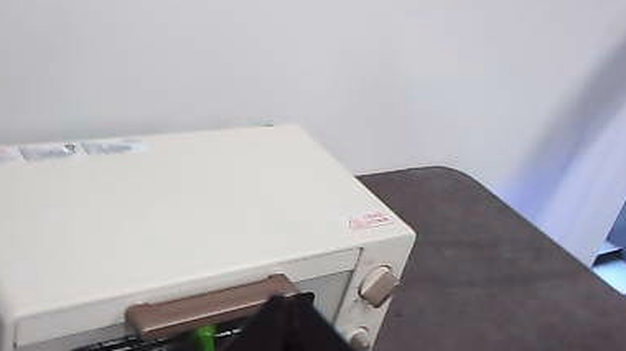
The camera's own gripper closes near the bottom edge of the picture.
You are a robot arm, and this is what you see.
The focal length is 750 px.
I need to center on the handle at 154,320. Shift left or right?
left
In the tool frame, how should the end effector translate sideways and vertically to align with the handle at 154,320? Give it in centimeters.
left: 9.2 centimeters, down: 20.7 centimeters
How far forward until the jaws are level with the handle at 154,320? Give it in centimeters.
34.0 centimeters
